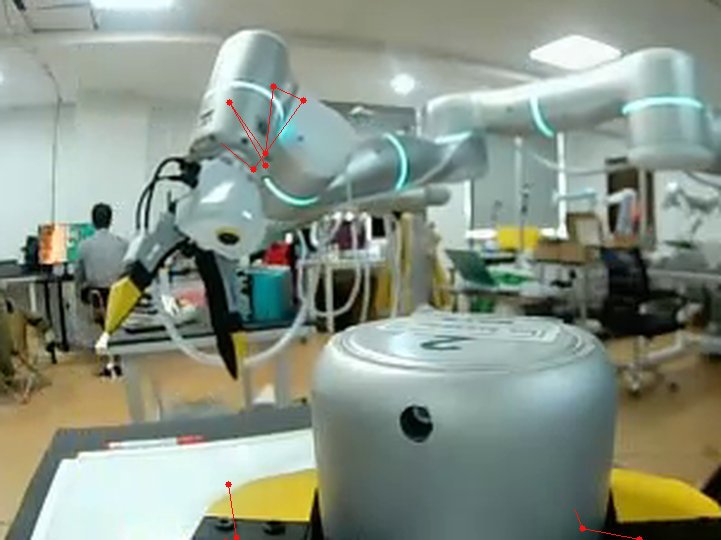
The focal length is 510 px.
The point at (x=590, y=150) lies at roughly 5.1m from the camera.
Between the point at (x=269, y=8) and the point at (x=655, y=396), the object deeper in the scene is the point at (x=269, y=8).
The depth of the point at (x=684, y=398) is 2.4m.
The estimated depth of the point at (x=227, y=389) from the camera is 3.1m.
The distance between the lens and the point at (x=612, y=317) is 3.0m.
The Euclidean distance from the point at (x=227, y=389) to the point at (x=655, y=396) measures 2.6m.
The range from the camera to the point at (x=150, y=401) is 2.5m.
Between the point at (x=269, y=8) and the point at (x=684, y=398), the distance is 3.8m.
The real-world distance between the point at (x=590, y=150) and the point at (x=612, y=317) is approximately 2.8m.
